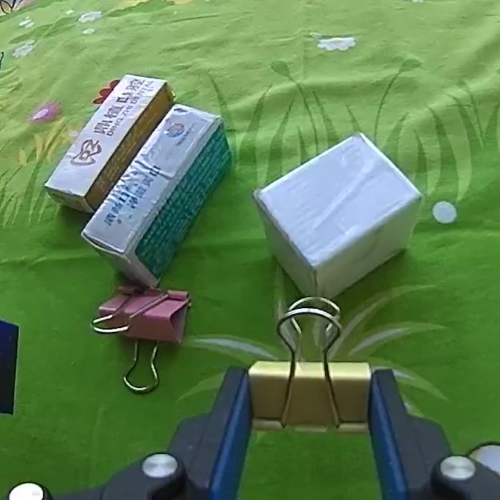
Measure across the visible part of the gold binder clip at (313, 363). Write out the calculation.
Actual size ≈ 3.0 cm
Edges: (256, 362), (368, 365)
Apparent size = √((368 - 256)² + (365 - 362)²) = 112 px
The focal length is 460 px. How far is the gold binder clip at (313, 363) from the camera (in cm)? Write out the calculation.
Distance from the camera = focal length × actual size / apparent size = 460 × 3.0 / 112 = 12.3 cm
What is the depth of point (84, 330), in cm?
17.4
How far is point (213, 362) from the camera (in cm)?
16.4
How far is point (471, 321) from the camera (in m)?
0.162
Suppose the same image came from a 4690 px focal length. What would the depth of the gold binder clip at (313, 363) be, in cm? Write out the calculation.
Distance from the camera = focal length × actual size / apparent size = 4690 × 3.0 / 112 = 125.6 cm
